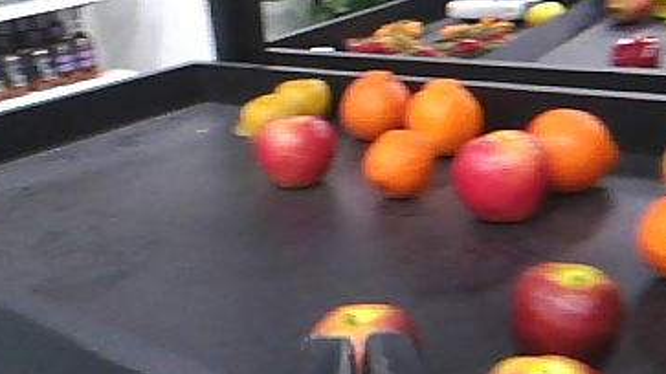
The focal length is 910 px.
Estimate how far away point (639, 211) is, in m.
0.910
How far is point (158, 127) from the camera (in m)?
1.462
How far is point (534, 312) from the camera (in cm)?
60.3
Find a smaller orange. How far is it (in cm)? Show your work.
Position in the image: (399, 162)
Edge pixels: (376, 187), (427, 136)
Size in pixels = sqrt((427 - 376)^2 + (187 - 136)^2) = 72 px
Actual size: about 8.0 cm
Depth = focal length * actual size / size in pixels = 910 * 8.0 / 72 = 101.1 cm
